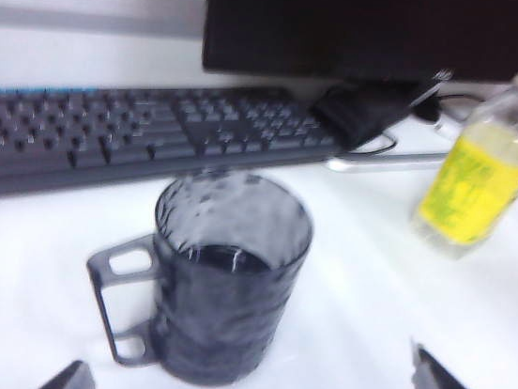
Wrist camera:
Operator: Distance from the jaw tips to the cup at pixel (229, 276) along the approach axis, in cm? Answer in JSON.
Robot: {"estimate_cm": 7.4}
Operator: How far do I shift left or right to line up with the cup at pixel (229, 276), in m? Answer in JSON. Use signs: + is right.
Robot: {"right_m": -0.017}
